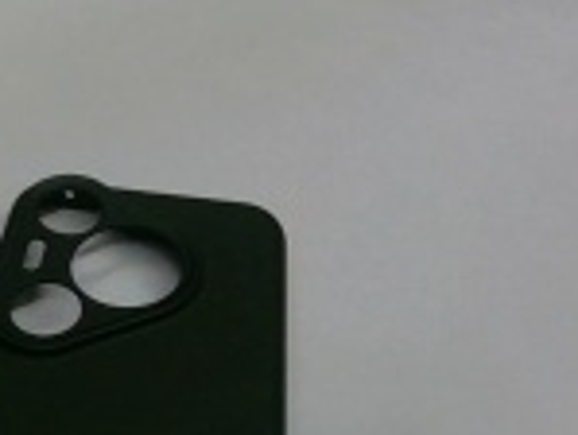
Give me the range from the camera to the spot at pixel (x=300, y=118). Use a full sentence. Seen from the camera, the spot at pixel (x=300, y=118) lies at a depth of 29.6 cm.
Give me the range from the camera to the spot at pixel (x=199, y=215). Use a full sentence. Seen from the camera, the spot at pixel (x=199, y=215) lies at a depth of 23.8 cm.
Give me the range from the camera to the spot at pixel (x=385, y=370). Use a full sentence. Seen from the camera, the spot at pixel (x=385, y=370) lies at a depth of 22.3 cm.
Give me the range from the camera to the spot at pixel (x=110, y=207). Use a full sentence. Seen from the camera, the spot at pixel (x=110, y=207) lies at a depth of 23.2 cm.
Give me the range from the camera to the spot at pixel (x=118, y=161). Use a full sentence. Seen from the camera, the spot at pixel (x=118, y=161) lies at a depth of 26.4 cm.
